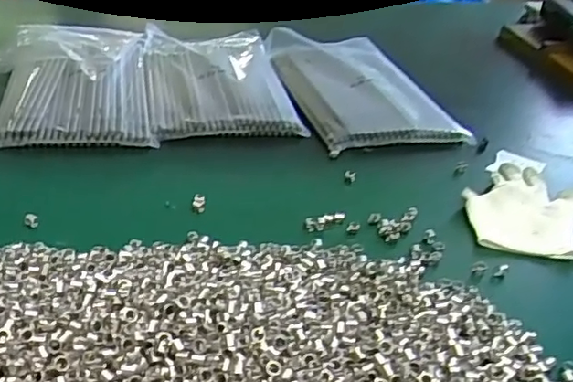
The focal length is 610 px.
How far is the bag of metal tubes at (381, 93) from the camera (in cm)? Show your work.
Opposite edges: (264, 41), (474, 142)
True span ≈ 32.6 cm
Apparent span = √((474 - 264)² + (142 - 41)²) = 233 px
Depth = focal length × true span / apparent span = 610 × 32.6 / 233 = 85.3 cm
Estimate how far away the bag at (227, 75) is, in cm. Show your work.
Opposite edges: (154, 131), (310, 132)
True span ≈ 21.4 cm
Apparent span = √((310 - 154)² + (132 - 131)²) = 156 px
Depth = focal length × true span / apparent span = 610 × 21.4 / 156 = 83.7 cm
